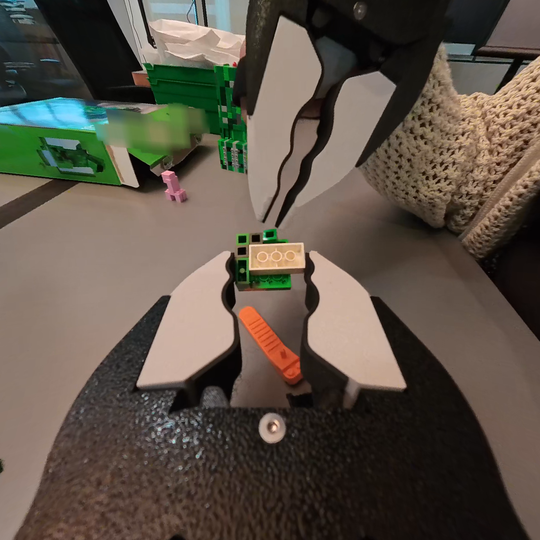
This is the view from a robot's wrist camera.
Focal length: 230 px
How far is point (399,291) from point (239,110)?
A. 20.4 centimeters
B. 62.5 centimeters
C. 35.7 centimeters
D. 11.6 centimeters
C
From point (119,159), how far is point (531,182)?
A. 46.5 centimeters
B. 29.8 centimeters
A
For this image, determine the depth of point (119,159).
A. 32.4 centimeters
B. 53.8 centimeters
A
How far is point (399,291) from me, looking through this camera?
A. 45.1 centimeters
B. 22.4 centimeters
B
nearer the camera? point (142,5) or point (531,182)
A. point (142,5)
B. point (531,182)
B
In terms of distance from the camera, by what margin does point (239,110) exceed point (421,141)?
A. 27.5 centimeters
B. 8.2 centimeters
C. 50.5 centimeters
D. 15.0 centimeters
D
